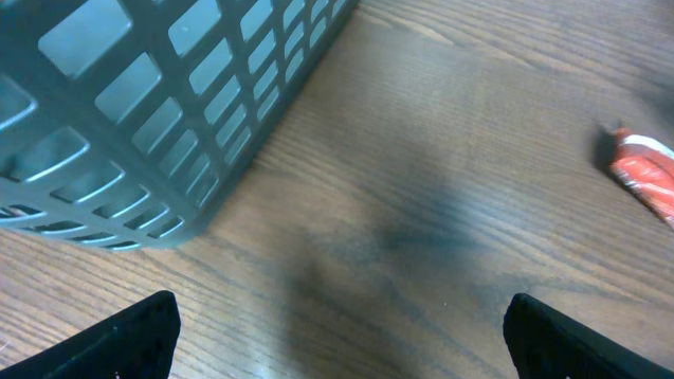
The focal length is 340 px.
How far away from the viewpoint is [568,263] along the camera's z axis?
0.230 meters

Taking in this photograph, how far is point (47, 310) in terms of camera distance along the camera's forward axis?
21.0 cm

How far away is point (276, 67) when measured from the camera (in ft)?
0.668

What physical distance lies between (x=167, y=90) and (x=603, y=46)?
1.226ft

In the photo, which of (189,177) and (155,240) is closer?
(189,177)

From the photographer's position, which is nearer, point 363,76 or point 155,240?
point 155,240

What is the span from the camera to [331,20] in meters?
0.259

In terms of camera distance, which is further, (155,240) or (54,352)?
(155,240)

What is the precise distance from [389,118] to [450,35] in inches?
4.43

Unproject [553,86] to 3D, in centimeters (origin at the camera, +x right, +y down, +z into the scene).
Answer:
(18.6, -8.9, 29.2)

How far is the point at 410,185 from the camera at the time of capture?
9.85 inches

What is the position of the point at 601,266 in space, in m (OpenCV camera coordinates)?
(0.179, 0.052, 0.229)

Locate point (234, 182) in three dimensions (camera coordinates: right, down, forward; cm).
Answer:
(-7.1, -0.5, 23.9)

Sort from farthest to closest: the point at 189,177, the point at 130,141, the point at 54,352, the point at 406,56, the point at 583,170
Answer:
the point at 406,56, the point at 583,170, the point at 189,177, the point at 130,141, the point at 54,352

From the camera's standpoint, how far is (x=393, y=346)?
207mm

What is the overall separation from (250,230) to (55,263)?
0.126m

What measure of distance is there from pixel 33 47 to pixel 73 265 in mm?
192

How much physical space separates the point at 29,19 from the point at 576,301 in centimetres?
28.8

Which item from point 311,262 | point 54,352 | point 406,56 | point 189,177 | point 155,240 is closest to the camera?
point 54,352

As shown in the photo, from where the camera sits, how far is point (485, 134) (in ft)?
0.886

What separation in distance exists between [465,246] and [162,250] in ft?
0.665

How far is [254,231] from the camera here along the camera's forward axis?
234 mm

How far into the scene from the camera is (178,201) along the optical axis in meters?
0.173
